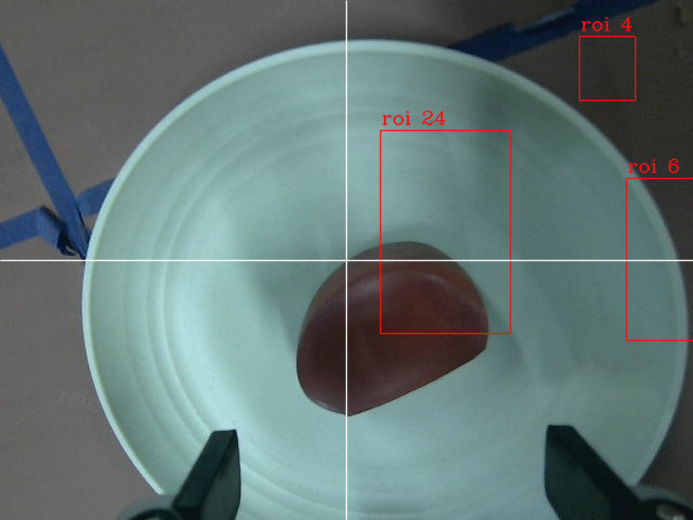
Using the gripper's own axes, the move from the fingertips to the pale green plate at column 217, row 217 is 6.1 cm to the left, 7.1 cm up and 3.0 cm forward.
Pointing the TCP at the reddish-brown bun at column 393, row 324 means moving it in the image up.
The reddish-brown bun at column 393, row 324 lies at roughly 14.8 cm from the camera.
